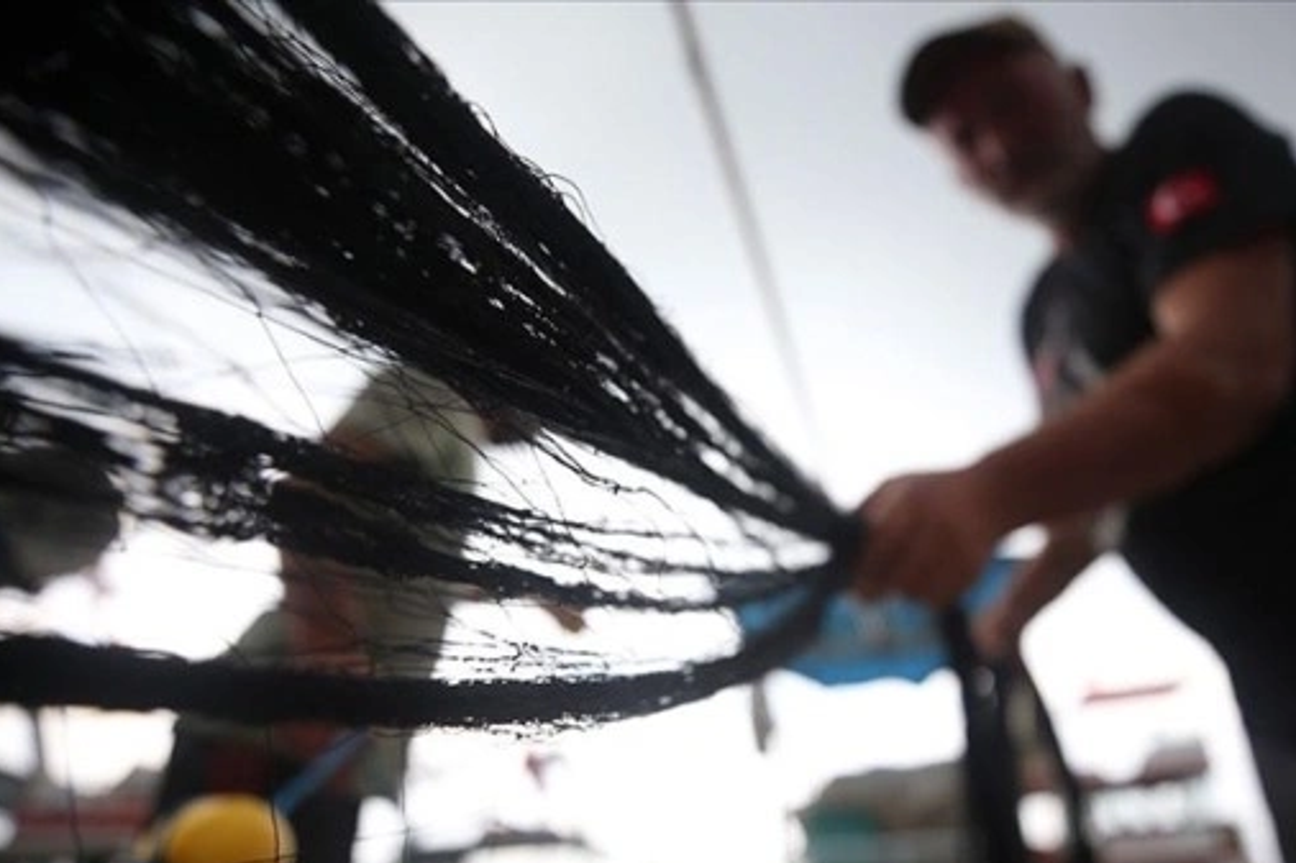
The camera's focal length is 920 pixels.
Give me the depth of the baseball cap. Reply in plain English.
The baseball cap is at a depth of 4.4 feet.
